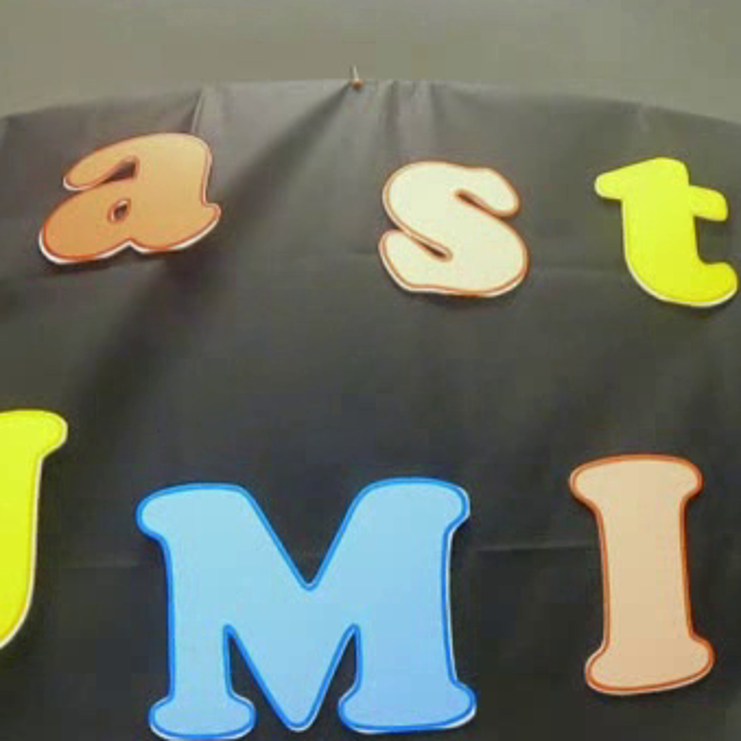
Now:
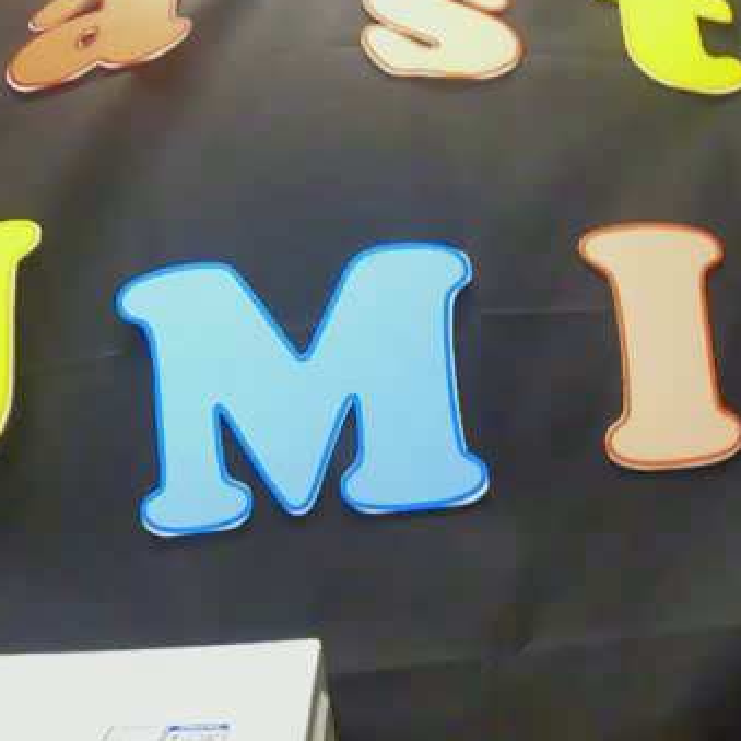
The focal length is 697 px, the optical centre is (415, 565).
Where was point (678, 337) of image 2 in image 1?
[657, 570]
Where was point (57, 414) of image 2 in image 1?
[75, 612]
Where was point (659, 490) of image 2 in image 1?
[633, 710]
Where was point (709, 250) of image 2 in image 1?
[689, 480]
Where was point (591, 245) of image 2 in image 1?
[580, 480]
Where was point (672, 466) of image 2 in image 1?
[645, 691]
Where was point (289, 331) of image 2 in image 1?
[297, 559]
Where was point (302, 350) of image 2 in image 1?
[309, 580]
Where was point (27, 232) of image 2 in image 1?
[53, 427]
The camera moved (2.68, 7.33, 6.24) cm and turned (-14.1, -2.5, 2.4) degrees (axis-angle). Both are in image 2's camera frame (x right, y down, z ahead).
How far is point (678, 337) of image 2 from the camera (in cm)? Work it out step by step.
In image 1: (657, 570)
Lens distortion: too large to triangulate
Depth ≈ 63.8 cm
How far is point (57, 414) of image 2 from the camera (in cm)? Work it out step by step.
In image 1: (75, 612)
Lens distortion: too large to triangulate
Depth ≈ 59.1 cm
